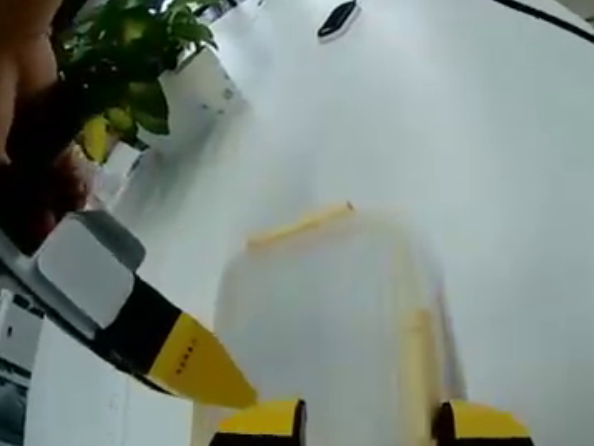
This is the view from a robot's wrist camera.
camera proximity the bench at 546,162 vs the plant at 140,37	the bench
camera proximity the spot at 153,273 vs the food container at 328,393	the food container at 328,393
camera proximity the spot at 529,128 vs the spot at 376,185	the spot at 529,128
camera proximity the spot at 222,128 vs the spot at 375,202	the spot at 375,202
